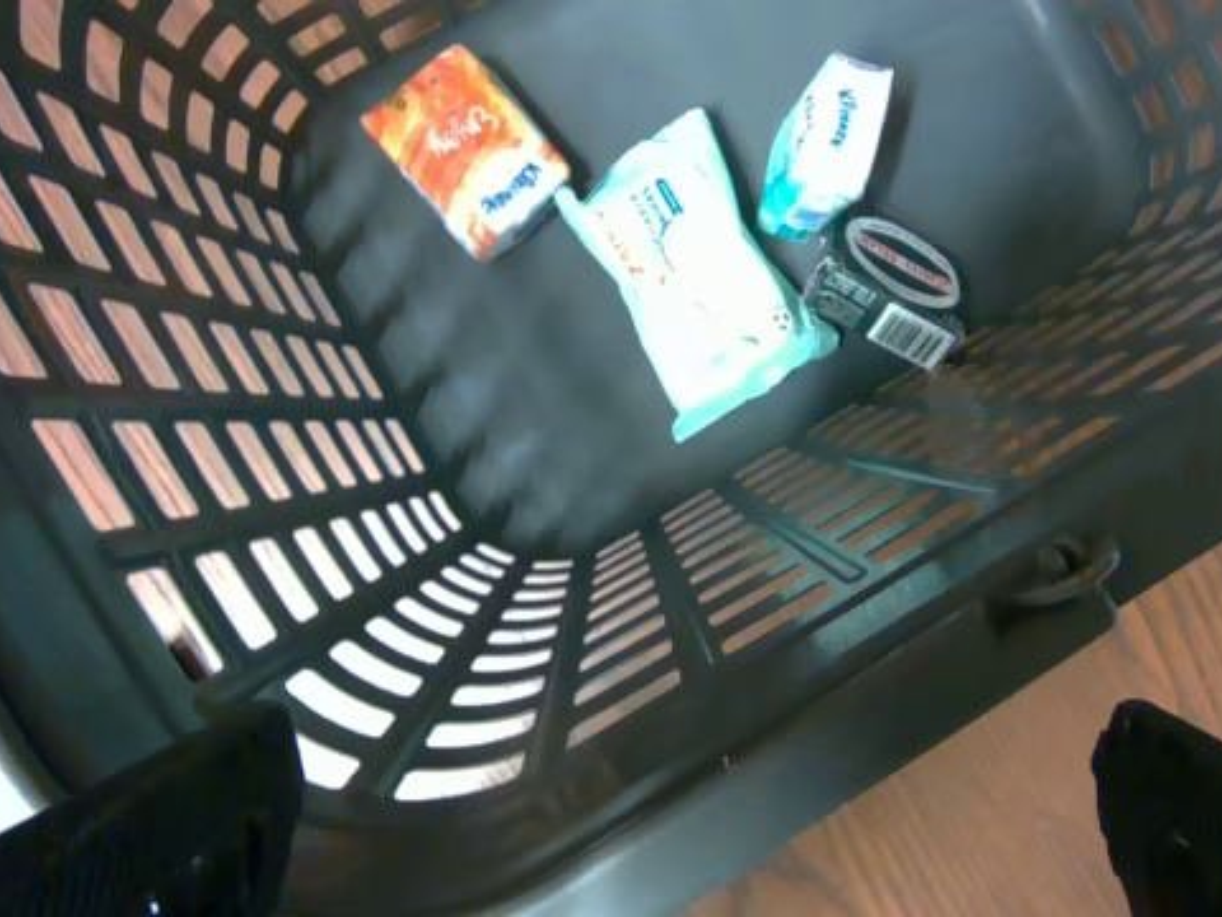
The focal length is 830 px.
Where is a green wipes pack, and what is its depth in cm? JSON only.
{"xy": [726, 327], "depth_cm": 34.3}
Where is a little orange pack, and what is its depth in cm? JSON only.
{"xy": [449, 128], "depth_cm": 33.8}
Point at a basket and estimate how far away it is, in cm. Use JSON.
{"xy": [281, 467], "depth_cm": 24.0}
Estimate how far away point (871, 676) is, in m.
0.129
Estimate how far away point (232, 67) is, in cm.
30.0
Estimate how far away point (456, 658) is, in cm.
23.8
